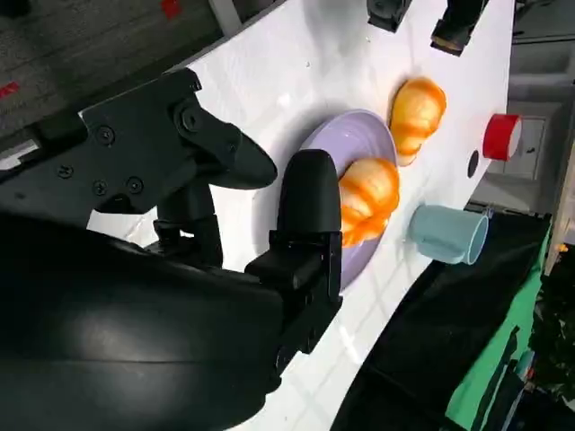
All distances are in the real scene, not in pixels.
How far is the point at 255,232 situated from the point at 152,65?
2.424 ft

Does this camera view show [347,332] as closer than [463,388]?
Yes

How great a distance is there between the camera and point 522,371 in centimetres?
139.8

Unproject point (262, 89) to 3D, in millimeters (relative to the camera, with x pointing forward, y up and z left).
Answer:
(269, 100, 19)

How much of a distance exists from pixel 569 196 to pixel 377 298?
6.161ft

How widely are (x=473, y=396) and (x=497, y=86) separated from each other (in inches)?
29.04

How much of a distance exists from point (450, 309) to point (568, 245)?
5.907 ft

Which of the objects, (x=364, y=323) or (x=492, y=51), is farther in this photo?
(x=492, y=51)

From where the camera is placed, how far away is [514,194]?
6.873ft

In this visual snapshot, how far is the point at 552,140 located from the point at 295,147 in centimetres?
212.8

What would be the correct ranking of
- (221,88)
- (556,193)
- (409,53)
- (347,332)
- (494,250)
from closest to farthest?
(221,88) < (409,53) < (347,332) < (494,250) < (556,193)

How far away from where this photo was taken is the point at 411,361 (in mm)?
898

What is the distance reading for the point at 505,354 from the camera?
105.7 cm

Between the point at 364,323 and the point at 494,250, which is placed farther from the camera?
the point at 494,250

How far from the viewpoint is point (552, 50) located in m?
1.998

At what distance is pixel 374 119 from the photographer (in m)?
0.358

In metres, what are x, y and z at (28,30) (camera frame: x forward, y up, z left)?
(0.685, 0.373, 0.509)

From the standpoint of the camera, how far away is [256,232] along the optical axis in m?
0.310

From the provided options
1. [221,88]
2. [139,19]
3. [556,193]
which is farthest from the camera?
[556,193]

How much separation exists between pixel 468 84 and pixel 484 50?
0.245ft

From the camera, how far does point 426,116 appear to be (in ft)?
1.318

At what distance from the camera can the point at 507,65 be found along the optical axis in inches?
27.76

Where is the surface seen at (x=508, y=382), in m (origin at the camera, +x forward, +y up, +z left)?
(1.275, -0.601, -0.810)
